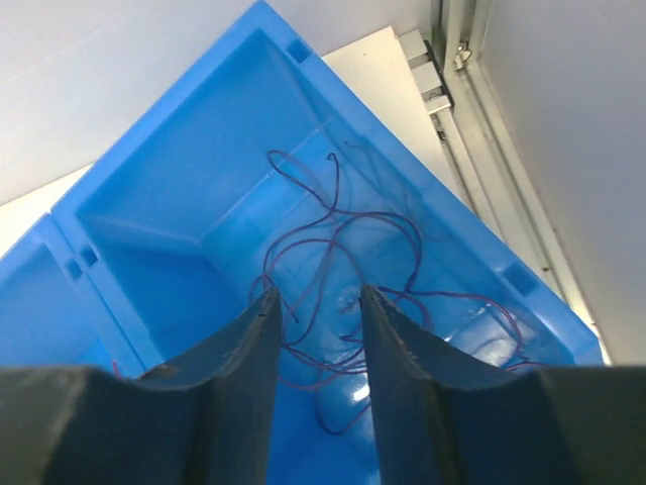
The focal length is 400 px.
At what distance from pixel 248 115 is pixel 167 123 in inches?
1.95

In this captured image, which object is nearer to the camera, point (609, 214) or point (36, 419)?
point (36, 419)

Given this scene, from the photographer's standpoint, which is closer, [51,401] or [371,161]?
[51,401]

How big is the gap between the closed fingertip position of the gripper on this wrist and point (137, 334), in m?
0.09

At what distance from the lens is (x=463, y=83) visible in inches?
12.19

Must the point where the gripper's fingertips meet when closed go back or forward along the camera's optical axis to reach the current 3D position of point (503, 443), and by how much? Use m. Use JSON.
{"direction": "back", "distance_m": 0.105}

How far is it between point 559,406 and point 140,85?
0.998 ft

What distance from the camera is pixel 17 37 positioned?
0.21m

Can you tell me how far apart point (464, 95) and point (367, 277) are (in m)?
0.17

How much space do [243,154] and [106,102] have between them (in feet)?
0.37

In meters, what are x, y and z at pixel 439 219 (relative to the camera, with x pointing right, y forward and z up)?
(0.046, 0.156, 0.011)

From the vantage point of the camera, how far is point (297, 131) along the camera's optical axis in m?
0.27

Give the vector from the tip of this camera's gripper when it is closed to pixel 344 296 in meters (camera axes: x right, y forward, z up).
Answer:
(0.015, 0.117, -0.015)

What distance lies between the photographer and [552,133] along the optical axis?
0.23 metres

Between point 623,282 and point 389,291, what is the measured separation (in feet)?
0.42

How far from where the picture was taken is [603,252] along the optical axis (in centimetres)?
21.7

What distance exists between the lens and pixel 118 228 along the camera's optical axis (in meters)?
0.22

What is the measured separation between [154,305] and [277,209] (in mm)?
118

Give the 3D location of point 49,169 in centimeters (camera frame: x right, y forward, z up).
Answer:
(-23.2, 33.0, 6.6)

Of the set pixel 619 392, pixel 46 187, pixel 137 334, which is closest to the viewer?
pixel 619 392

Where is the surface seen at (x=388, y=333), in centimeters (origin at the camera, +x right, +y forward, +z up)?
(1.7, 10.3, -2.2)

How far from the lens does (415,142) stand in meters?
0.28

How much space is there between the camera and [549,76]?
0.677 feet

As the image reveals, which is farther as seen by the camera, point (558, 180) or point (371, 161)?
point (558, 180)

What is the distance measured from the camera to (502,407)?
44 millimetres

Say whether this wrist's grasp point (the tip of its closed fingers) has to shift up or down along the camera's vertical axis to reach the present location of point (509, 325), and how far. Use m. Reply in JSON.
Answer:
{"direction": "down", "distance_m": 0.027}

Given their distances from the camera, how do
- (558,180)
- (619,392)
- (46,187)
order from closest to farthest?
(619,392) < (558,180) < (46,187)
